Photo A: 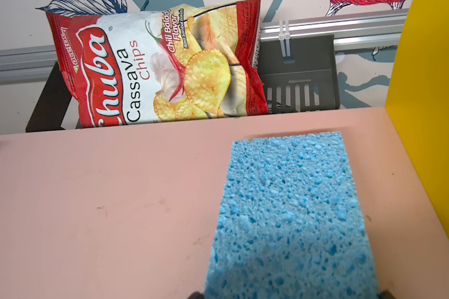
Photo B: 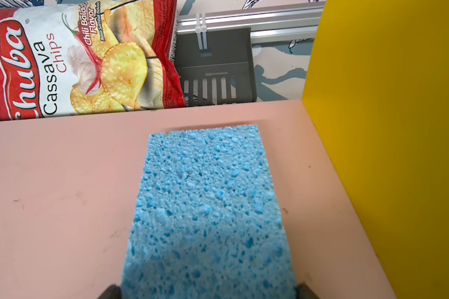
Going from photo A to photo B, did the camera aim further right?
yes
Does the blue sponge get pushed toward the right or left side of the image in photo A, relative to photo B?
right
